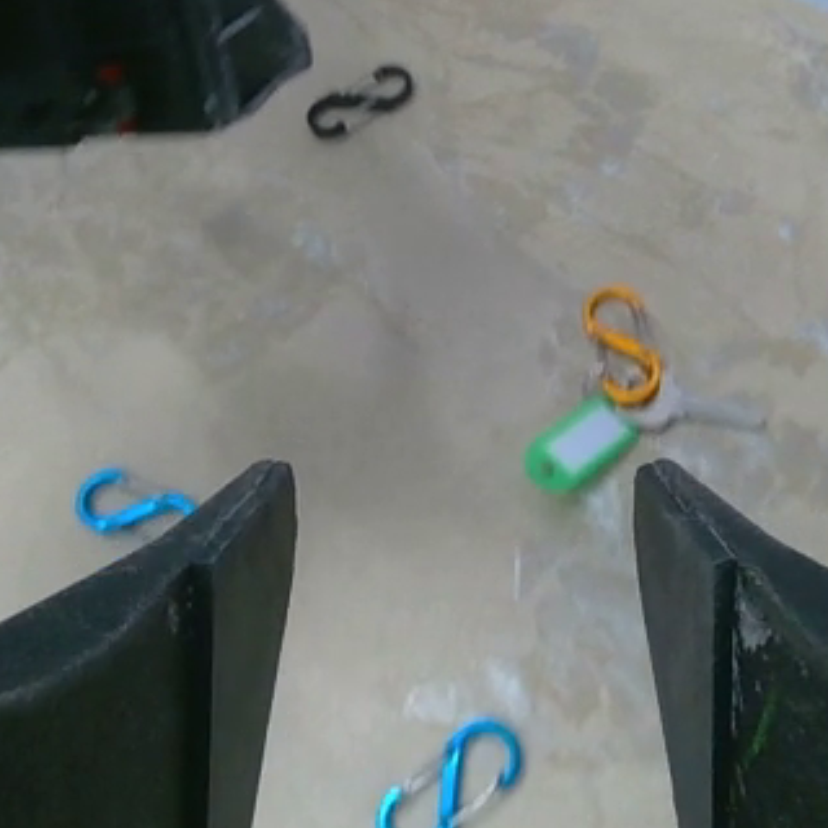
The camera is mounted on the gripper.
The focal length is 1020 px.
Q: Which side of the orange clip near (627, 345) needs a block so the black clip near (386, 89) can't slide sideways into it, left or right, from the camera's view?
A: Left
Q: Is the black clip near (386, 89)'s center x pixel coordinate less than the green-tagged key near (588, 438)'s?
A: Yes
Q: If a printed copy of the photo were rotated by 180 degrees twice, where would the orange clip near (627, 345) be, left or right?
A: Right
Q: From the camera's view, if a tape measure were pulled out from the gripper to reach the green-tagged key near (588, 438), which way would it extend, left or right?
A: Right
